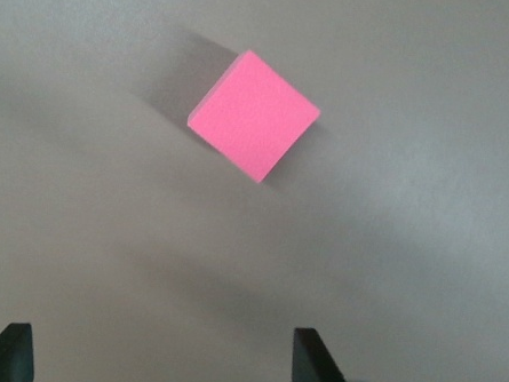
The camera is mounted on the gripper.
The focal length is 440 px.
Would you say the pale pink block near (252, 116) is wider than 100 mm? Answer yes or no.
no
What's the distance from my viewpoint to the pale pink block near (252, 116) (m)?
The pale pink block near (252, 116) sits about 0.276 m away.
